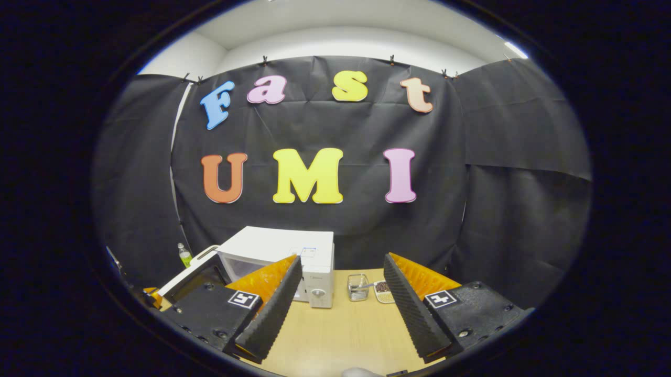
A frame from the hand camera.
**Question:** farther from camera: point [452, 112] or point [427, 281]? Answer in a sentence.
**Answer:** I think point [452, 112].

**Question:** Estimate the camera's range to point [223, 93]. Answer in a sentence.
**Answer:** The depth is 64.7 centimetres.

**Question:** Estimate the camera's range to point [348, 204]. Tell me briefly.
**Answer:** Around 83.4 centimetres.

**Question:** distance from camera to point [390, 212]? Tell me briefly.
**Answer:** 83.8 centimetres.

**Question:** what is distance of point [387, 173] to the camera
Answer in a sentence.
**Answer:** I'd say 80.7 centimetres.

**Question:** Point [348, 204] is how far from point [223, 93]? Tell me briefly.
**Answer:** Approximately 104.6 centimetres.

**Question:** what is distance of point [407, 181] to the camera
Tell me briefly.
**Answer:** Approximately 81.0 centimetres.

